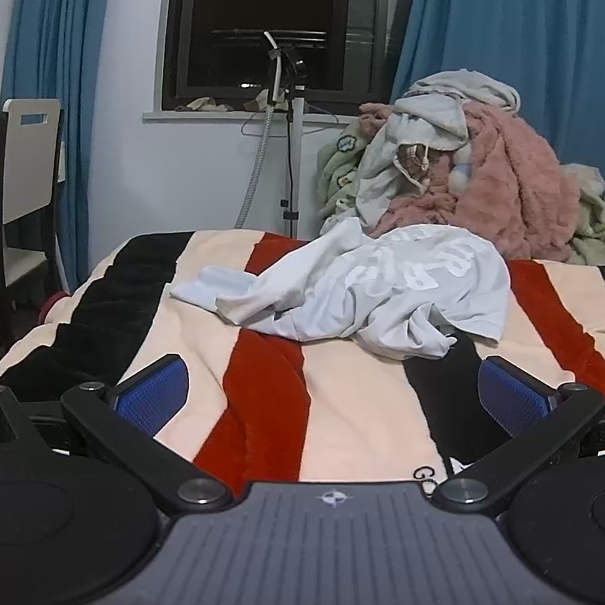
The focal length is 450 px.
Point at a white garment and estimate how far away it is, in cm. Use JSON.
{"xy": [389, 290], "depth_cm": 53.8}
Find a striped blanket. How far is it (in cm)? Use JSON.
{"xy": [271, 407], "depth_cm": 36.4}
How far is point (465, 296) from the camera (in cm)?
58.4
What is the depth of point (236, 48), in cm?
176.3
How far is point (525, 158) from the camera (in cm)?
124.3
